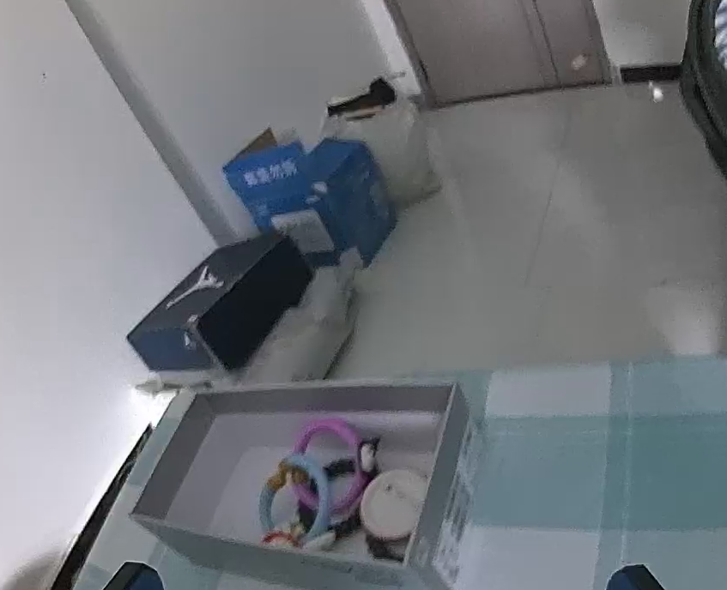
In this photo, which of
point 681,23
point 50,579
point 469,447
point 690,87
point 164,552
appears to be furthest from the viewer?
point 681,23

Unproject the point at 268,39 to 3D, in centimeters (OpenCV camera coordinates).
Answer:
(-30.6, -84.7, 156.3)

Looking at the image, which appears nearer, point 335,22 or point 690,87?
point 690,87

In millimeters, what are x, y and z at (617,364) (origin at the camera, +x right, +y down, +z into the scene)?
(150, 36, 286)

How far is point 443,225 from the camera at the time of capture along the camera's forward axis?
55.40 inches

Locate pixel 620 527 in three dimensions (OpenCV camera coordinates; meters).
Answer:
(0.122, 0.105, 0.210)

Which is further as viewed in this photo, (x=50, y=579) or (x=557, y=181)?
(x=557, y=181)

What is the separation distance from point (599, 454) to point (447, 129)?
1939 millimetres

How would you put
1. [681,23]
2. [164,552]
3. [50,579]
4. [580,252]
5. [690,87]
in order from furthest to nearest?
[681,23] → [580,252] → [50,579] → [164,552] → [690,87]

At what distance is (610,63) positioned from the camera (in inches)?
73.79

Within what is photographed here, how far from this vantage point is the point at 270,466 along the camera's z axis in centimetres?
33.3

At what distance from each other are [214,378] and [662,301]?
0.88m

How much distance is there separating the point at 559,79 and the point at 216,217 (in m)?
1.55

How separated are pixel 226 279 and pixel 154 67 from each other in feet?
2.08

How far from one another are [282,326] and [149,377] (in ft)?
1.10

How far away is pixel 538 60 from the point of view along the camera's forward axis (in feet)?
6.62

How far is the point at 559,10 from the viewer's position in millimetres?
1834

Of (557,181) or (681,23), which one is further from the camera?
(681,23)

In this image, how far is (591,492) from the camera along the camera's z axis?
0.23m

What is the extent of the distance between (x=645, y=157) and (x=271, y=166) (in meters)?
1.02

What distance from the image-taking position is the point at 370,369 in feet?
3.45

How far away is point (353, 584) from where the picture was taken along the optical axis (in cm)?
21.5

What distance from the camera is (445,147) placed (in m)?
1.87
